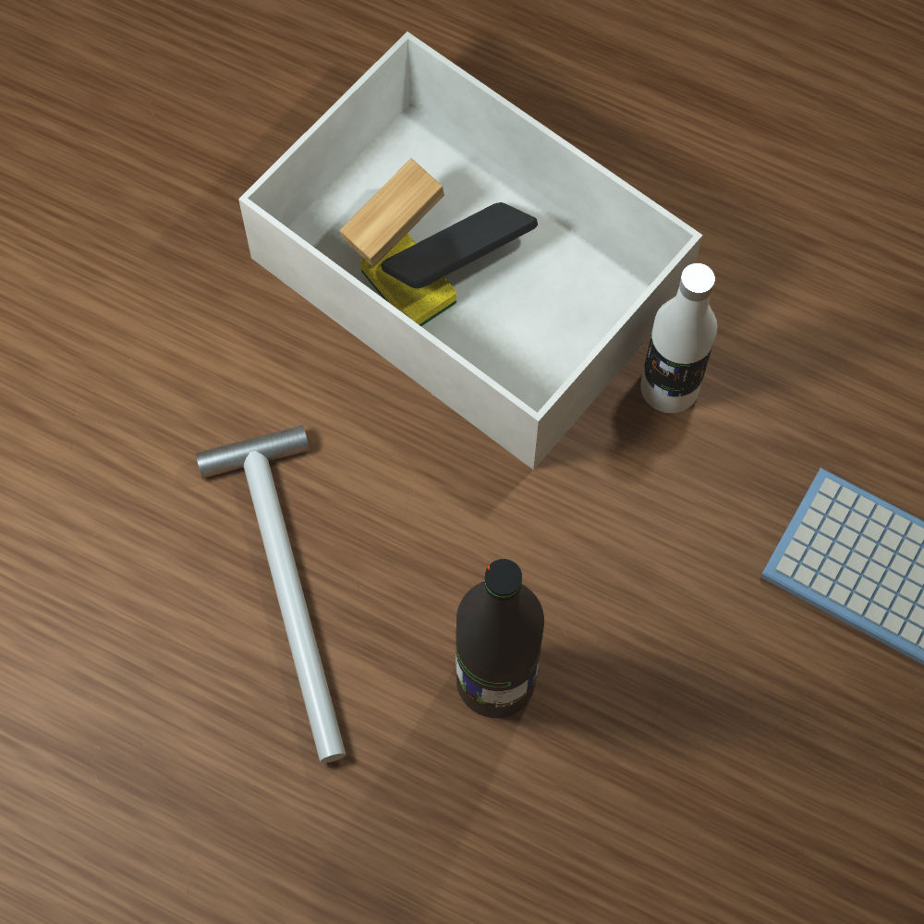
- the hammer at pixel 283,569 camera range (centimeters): 172
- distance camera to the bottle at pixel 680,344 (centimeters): 167
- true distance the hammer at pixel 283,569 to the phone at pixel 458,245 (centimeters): 38
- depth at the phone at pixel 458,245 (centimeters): 183
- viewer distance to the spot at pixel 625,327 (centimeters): 173
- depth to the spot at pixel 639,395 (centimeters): 182
